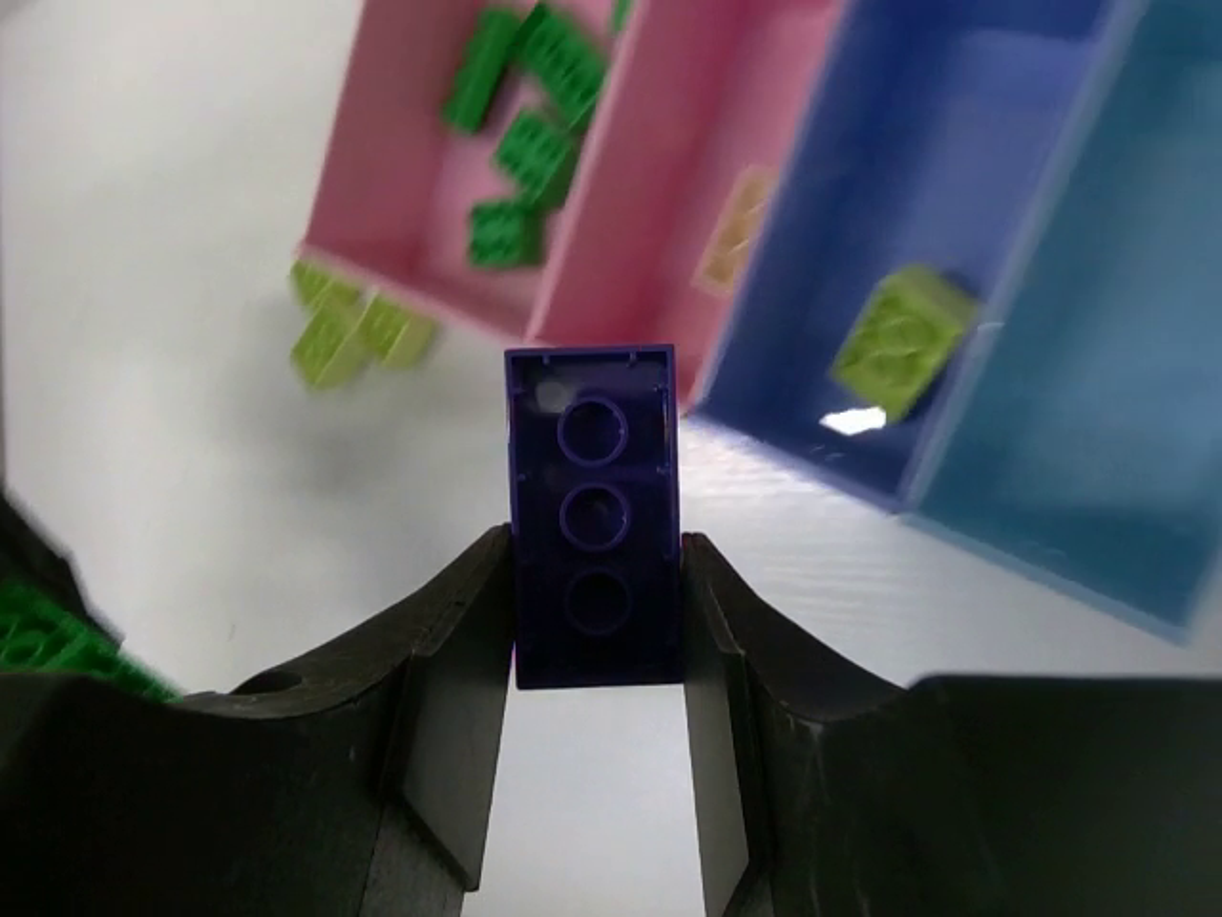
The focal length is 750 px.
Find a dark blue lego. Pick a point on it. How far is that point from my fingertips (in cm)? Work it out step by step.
Where the fingertips would meet: pixel (598, 549), depth: about 14.9 cm
Dark blue lego: pixel (592, 411), depth: about 13.9 cm
Forward = object depth - fingertip depth = 13.9 - 14.9 = -1.0 cm
Right of the fingertips: about -0.1 cm
Down from the fingertips: about -2.7 cm
Straight-line distance = sqrt(forward^2 + right^2 + down^2) = sqrt((-1.0)^2 + (-0.1)^2 + (-2.7)^2) = 2.9 cm
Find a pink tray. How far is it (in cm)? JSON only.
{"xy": [711, 81], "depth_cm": 30.9}
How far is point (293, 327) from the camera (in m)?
0.468
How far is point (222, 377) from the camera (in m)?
0.507
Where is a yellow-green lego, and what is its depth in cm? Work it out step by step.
Location: (909, 329)
Opposite edges: (862, 398), (941, 279)
Size in pixels = sqrt((941 - 862)^2 + (398 - 279)^2) = 143 px
Physical size: about 5.1 cm
Distance = focal length * physical size / size in pixels = 750 * 5.1 / 143 = 26.7 cm
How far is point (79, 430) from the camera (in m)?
0.607
